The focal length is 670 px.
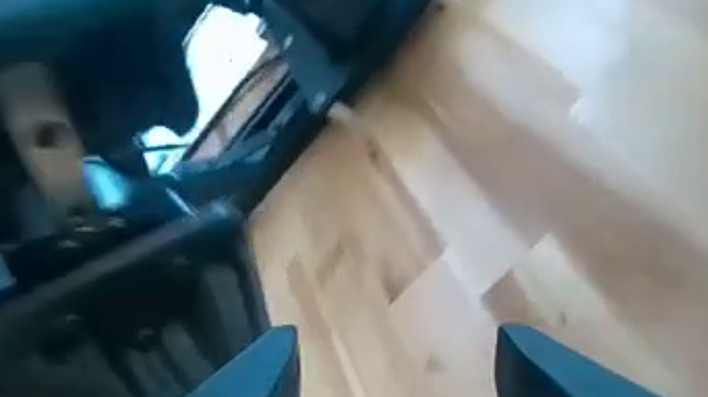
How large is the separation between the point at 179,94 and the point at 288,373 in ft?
0.223

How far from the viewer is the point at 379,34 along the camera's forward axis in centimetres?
46.4

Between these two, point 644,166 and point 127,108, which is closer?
point 127,108

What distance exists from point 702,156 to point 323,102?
26.1 centimetres

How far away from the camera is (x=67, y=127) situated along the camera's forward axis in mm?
122

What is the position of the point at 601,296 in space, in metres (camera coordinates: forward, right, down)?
(0.271, 0.100, 0.040)

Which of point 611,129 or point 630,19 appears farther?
point 630,19

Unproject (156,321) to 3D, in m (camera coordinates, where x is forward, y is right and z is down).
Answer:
(0.130, -0.039, 0.024)

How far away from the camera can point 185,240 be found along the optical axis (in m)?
0.127

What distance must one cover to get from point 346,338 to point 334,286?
39 mm

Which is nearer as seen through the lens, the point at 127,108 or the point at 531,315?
the point at 127,108

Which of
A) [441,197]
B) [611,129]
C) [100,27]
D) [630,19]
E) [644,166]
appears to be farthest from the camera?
[441,197]

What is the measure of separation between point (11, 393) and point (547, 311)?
0.219 meters

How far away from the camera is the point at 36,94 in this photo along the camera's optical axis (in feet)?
0.388

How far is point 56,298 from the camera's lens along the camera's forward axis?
123 millimetres

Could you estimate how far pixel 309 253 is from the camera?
437 mm

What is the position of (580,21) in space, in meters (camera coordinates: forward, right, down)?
(0.352, 0.117, -0.091)

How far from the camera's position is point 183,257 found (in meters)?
0.127

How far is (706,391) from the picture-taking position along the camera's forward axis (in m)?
0.225

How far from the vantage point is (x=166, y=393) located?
13.3cm

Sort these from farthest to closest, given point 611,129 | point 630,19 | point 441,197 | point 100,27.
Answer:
point 441,197
point 630,19
point 611,129
point 100,27

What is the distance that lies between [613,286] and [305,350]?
0.192m

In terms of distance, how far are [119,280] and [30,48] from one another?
0.144ft
